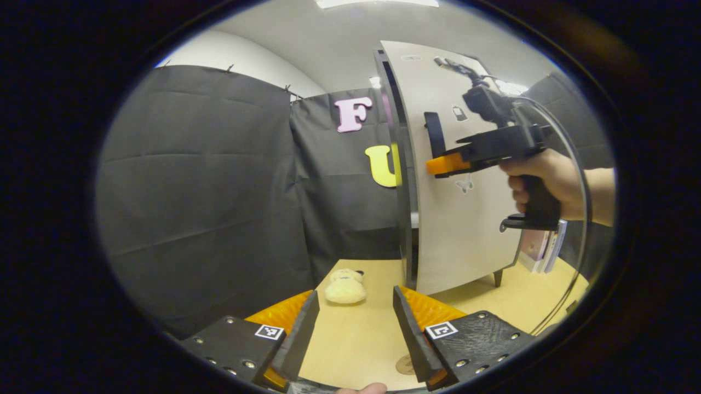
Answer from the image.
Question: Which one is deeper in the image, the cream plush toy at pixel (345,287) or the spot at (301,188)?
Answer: the spot at (301,188)

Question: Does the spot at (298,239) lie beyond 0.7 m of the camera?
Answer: yep

